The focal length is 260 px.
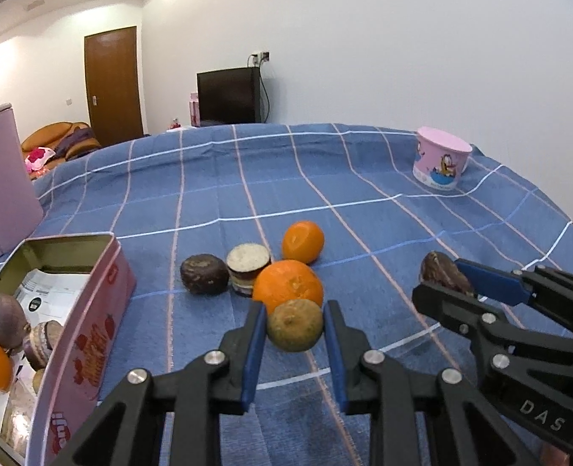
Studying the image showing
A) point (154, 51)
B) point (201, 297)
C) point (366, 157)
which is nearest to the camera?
point (201, 297)

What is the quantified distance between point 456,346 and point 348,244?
5.39 inches

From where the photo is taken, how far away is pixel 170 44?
2187 mm

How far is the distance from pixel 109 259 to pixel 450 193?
1.509 ft

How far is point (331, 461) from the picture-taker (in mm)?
92

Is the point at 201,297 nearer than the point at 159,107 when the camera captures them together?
Yes

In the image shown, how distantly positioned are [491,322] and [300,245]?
15.0 centimetres

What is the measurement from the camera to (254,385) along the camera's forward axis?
0.076 metres

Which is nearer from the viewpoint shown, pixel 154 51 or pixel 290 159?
pixel 290 159

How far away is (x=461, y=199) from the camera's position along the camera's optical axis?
1.146 feet

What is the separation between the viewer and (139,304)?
0.175 metres

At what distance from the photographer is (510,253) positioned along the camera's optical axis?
0.751 ft

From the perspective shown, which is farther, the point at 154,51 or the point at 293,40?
the point at 154,51

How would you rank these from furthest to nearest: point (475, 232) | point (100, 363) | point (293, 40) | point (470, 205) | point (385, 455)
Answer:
point (293, 40), point (470, 205), point (475, 232), point (100, 363), point (385, 455)

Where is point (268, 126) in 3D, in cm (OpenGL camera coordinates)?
(-3.1, 17.5, -40.4)

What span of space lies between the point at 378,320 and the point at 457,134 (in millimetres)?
1029

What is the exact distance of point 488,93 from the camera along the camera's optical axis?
653 millimetres

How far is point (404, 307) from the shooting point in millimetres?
177

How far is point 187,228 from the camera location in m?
0.261

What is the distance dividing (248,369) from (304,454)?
0.246 ft

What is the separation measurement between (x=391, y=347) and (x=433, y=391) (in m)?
0.098

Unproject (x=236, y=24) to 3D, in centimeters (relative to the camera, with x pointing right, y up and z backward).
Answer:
(-38.1, 154.5, -143.5)

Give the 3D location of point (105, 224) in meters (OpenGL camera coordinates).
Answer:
(-0.228, 0.013, -0.268)
